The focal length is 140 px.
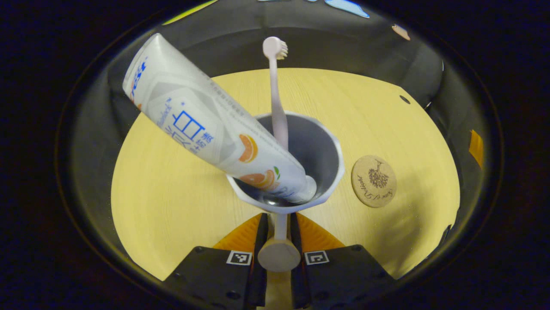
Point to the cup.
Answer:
(316, 148)

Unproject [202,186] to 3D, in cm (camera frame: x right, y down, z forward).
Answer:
(-11.7, 5.0, 19.2)

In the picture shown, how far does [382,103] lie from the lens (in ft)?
0.982

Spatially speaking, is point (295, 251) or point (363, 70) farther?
point (363, 70)

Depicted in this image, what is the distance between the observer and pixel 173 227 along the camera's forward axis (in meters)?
0.155

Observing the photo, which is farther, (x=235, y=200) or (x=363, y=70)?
(x=363, y=70)

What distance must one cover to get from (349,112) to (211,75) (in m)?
0.474

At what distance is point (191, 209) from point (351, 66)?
67.5cm

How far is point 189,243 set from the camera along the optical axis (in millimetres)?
144

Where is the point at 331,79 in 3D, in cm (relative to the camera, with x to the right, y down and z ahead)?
(17.3, -28.2, 34.1)

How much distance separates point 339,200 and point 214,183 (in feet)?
0.623

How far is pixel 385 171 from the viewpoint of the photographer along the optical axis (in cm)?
19.4

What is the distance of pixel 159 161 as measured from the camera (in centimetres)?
21.6

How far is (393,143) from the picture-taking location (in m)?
0.227

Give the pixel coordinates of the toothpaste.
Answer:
(210, 125)

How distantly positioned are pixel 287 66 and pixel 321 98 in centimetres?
23.0

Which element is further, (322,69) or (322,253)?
(322,69)

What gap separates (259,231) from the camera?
10.2cm

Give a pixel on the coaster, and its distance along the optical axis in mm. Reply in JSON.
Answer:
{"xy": [373, 181], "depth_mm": 185}

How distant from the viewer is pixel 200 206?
0.176m
